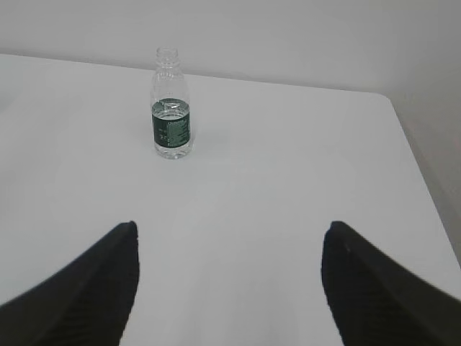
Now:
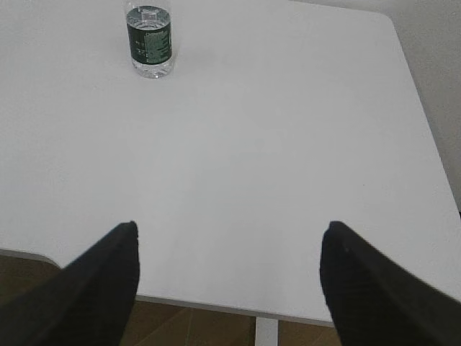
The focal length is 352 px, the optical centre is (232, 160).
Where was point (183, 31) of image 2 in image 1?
[199, 115]
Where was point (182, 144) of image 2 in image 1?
[199, 221]
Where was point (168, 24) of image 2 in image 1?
[187, 113]
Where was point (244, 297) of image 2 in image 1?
out of view
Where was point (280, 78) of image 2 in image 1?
[288, 156]
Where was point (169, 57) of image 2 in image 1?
[188, 140]
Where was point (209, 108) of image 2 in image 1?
[224, 186]
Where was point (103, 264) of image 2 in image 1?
on the gripper
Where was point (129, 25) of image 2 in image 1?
[153, 116]
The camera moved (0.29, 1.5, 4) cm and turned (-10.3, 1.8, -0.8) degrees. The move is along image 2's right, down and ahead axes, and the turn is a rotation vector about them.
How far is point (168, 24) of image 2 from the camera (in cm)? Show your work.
Match in image 1: (187, 113)
Lens distortion: small
Corrected for the turn = (187, 113) rotated by (10.3, -1.8, 0.8) degrees = (175, 45)
Shift in y = 45 − 24 = 21 px
Pixels from centre = 45 − 160 = -115 px
Depth = (focal length × move down − pixels from centre × move ahead) / shift = (352 × 1.5 − (-115) × 4) / 21 = (528 − (-460)) / 21 = 988 / 21 = 47.0 cm
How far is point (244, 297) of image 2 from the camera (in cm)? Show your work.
Match in image 1: out of view, so can't triangulate
Estimated depth ≈ 32.7 cm
